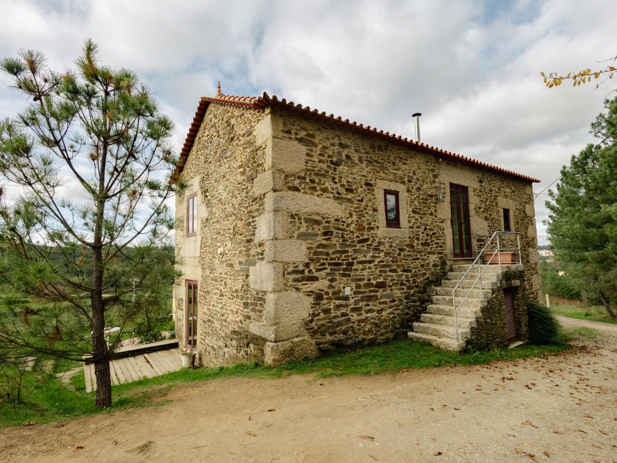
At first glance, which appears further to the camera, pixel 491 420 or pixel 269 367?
pixel 269 367

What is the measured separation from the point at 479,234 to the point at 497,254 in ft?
4.40

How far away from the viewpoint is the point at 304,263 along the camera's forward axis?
19.8ft

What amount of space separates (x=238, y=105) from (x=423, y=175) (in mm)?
5037

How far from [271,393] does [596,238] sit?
1536 cm

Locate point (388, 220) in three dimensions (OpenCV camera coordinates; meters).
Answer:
(1.95, -0.26, 7.49)

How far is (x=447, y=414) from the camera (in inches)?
148

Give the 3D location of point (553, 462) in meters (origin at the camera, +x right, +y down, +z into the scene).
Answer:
(2.27, 2.14, 2.82)

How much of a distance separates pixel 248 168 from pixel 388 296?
4285 millimetres

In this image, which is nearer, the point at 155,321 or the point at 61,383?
the point at 155,321

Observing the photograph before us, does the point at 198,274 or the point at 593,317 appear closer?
the point at 198,274

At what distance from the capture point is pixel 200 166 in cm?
911

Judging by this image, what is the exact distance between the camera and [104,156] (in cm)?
503

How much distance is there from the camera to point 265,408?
4.18 meters

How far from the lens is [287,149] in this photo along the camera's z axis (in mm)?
6075

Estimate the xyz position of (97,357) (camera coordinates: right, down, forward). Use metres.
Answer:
(-3.24, 1.95, 4.88)

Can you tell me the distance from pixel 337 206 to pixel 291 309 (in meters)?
2.31

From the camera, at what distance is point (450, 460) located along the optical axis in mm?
2836

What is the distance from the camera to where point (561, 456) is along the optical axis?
114 inches

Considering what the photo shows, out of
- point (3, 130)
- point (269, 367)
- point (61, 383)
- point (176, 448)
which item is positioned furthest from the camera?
point (61, 383)

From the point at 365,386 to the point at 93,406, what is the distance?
455 centimetres

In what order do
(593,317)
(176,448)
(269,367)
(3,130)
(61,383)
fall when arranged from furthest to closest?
(593,317) → (61,383) → (269,367) → (3,130) → (176,448)

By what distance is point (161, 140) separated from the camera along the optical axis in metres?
5.15
